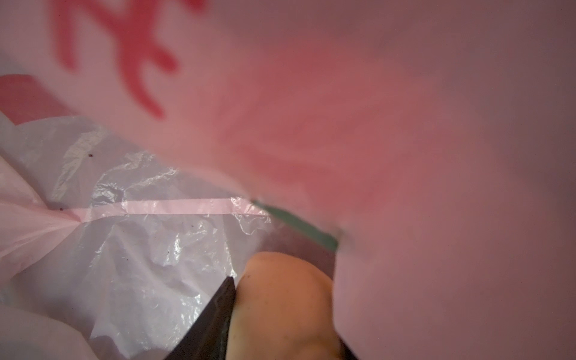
<question>which one closer to camera, pixel (68, 202) or pixel (212, 325)? Use a full sentence.</question>
<answer>Between pixel (68, 202) and pixel (212, 325), the one closer to the camera is pixel (212, 325).</answer>
<question>Along the viewing direction, how far away is pixel (101, 233) in cm? Roughly is fine. Use a full sentence.</question>
<answer>Measured from the camera, pixel (101, 233) is 15cm away.</answer>
<question>Tell me the distance from the viewpoint to pixel (116, 186). In cm, please. Roughly is fine. Use a full sentence.</question>
<answer>Pixel (116, 186) sits 15cm from the camera.</answer>
<question>Can you tell how far pixel (220, 208) is from the camera in cm? Roughly is fine. Use a full sentence.</question>
<answer>Along the camera's viewing axis, pixel (220, 208) is 14cm out.</answer>
<question>How far into the scene is pixel (339, 272), counting from the camera in cm? Roughly is fine. Use a full sentence.</question>
<answer>The distance from the camera to pixel (339, 272) comes out to 9cm.</answer>
<question>How far away does pixel (137, 299) sit from the point where this was shot in cm? Roughly is fine. Use a full sentence.</question>
<answer>The camera is separated from pixel (137, 299) by 14cm.</answer>
<question>How far are pixel (116, 186) and pixel (137, 299) from each other in cm? Roughly is fine. Use a full sentence.</question>
<answer>Measured in 3D, the distance from pixel (116, 186) to pixel (137, 299) is 8cm.</answer>
